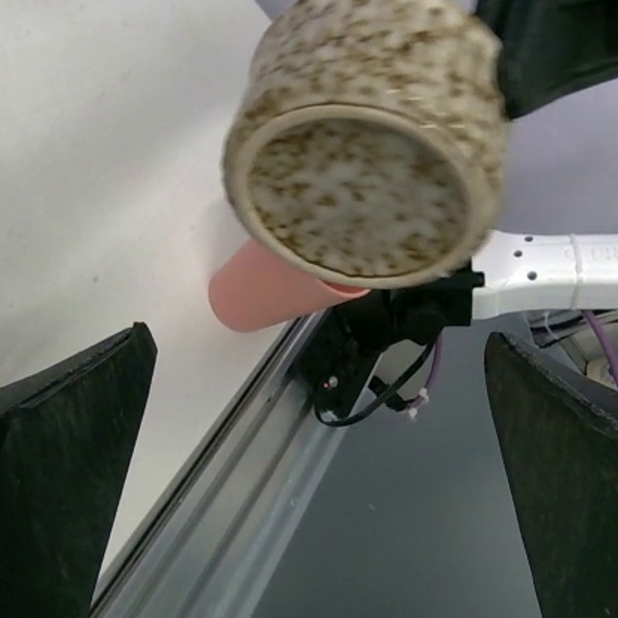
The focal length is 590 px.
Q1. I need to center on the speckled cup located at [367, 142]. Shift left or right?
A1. Right, no doubt.

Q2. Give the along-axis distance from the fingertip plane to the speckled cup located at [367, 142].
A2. 0.6 in forward.

